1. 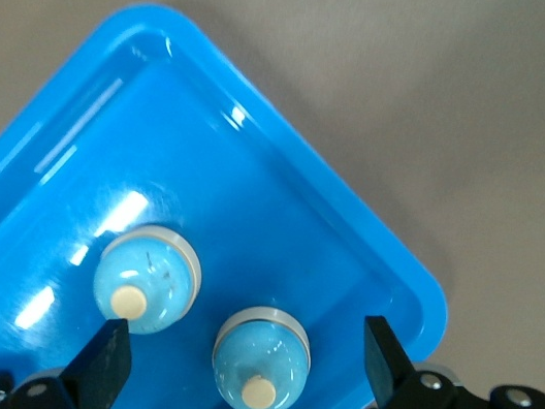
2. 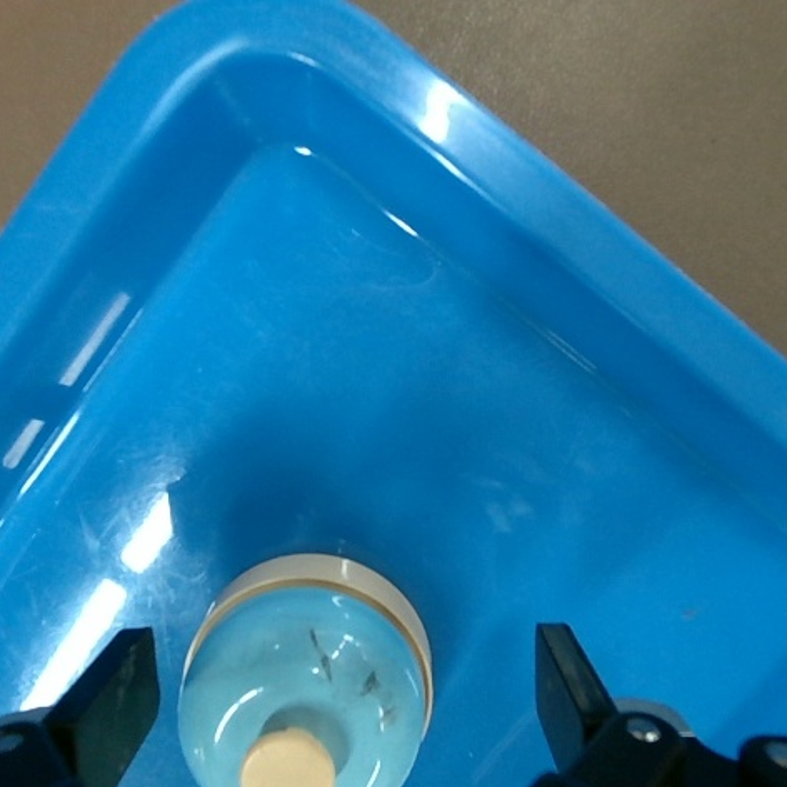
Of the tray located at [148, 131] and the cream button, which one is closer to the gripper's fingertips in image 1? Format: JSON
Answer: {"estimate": "cream button"}
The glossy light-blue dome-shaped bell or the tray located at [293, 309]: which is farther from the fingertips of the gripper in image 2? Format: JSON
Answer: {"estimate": "tray"}
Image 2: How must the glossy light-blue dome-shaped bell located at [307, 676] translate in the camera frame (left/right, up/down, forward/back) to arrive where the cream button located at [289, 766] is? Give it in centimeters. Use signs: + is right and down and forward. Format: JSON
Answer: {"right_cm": -0.3, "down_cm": 1.6, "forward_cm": -0.8}
